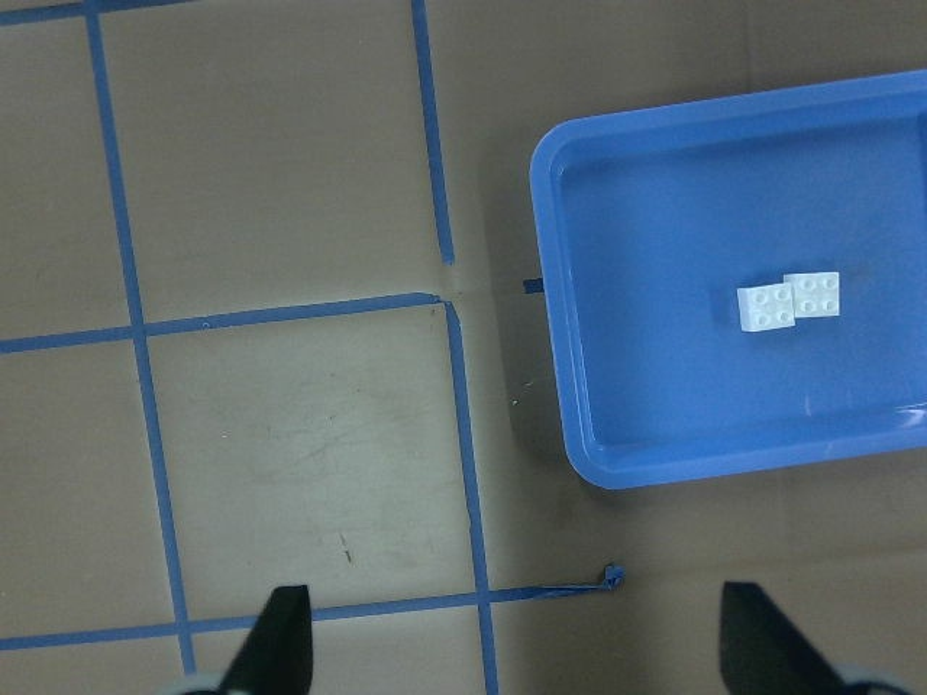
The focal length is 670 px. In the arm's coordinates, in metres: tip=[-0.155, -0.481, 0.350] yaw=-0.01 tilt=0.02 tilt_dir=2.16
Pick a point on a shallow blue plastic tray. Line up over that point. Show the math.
Shallow blue plastic tray: at (671, 209)
Where the gripper would land: (489, 384)
Error right in the image ~ 0.137 m
Error up in the image ~ 0.131 m
Image right, in the arm's axes = (cos(yaw), sin(yaw)) = (cos(-0.01), sin(-0.01)) = (1.000, -0.010)
Image up, in the arm's axes = (-sin(yaw), cos(yaw)) = (0.010, 1.000)
Move = error right * image right + error up * image up = 0.137 * (1.000, -0.010) + 0.131 * (0.010, 1.000) = (0.138, 0.130) m
New position = tip + move = (-0.155, -0.481) + (0.138, 0.130) = (-0.017, -0.351) m
Distance to move = sqrt(0.138**2 + 0.130**2) = 0.190 m
Lined up before moving (within 0.02 m)? 0.190 >= 0.02, so no
